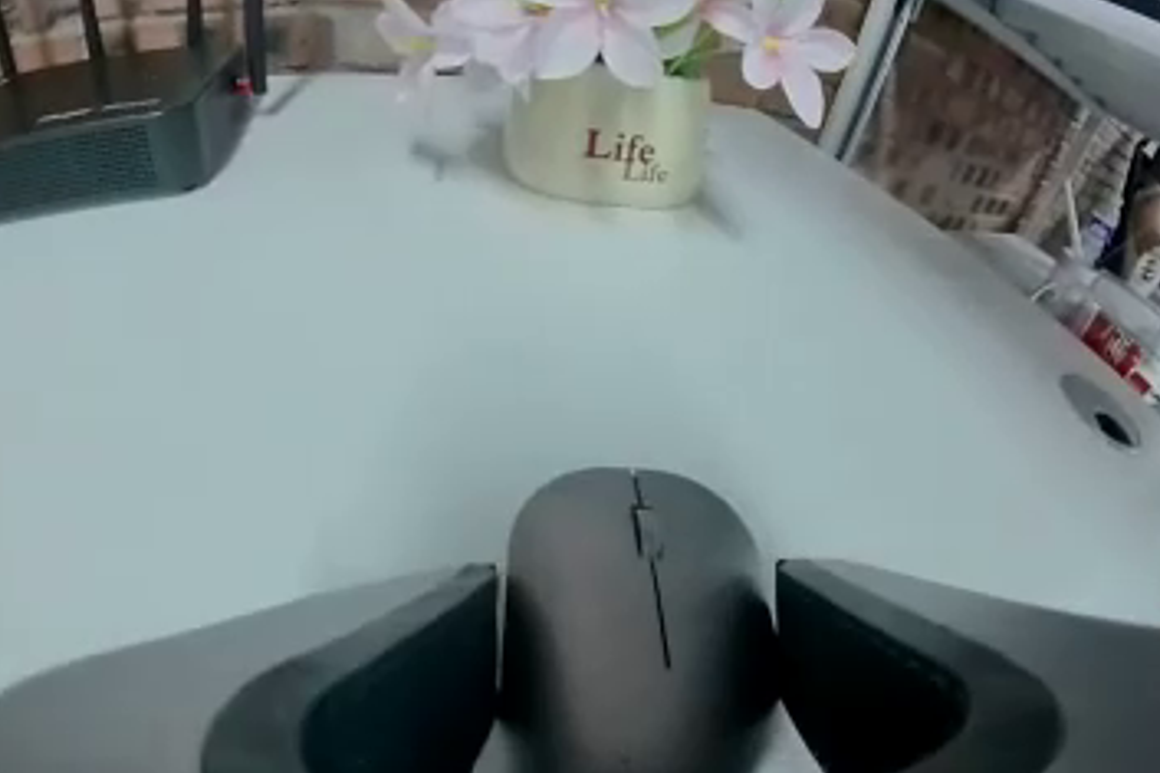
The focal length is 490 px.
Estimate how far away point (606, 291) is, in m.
0.22
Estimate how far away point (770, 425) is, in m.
0.18
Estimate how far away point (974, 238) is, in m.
1.00
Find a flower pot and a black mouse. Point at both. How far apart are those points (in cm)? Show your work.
Flower pot: pixel (589, 136), depth ≈ 25.6 cm
Black mouse: pixel (655, 623), depth ≈ 10.0 cm
Gap across the image ≈ 16.8 cm
Depth gap = 25.6 - 10.0 = 15.6 cm
Total distance = sqrt(gap across the image^2 + depth gap^2) = sqrt(16.8^2 + 15.6^2) = 22.9 cm
